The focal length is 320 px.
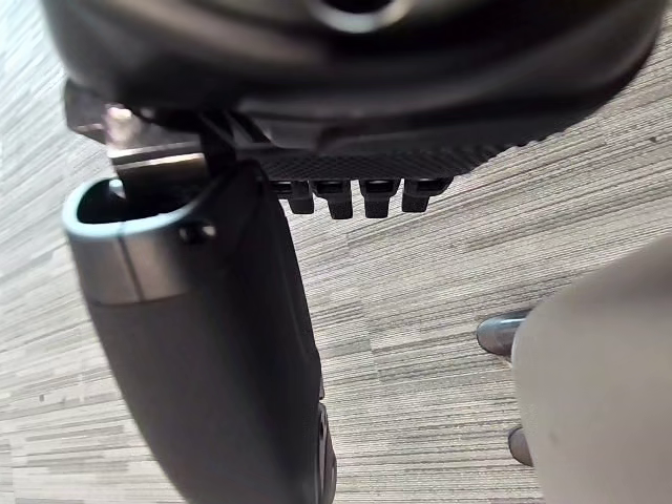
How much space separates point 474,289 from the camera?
567 mm

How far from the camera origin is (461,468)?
0.562m

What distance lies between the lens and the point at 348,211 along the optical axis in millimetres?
146

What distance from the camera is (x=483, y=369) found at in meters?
0.556

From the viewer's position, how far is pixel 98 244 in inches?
1.62

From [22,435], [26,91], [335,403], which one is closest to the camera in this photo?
[335,403]

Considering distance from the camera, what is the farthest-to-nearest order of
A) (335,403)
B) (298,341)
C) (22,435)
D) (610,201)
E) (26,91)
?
(26,91)
(22,435)
(335,403)
(610,201)
(298,341)

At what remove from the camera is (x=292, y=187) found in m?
0.103

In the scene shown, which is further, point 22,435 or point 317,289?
point 22,435

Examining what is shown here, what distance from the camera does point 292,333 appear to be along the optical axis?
0.198ft

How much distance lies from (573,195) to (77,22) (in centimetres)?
63.7

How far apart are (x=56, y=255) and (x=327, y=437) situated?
139.3 centimetres

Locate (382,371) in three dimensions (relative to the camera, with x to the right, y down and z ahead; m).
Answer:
(0.080, 0.225, 0.624)

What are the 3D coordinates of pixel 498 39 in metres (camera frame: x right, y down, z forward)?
(0.020, -0.028, 0.040)

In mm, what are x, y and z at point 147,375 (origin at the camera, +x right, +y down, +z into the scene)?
(-28, 17, 45)

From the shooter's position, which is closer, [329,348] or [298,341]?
[298,341]

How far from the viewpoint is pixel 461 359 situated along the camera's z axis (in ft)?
1.873

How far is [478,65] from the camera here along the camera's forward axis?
0.043m

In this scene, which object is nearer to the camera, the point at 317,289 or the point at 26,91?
the point at 317,289

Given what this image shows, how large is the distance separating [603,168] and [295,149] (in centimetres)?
62.7

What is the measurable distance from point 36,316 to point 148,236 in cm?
149.2

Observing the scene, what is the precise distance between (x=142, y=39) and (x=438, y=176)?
69 millimetres

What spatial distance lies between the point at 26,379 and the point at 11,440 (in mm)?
248
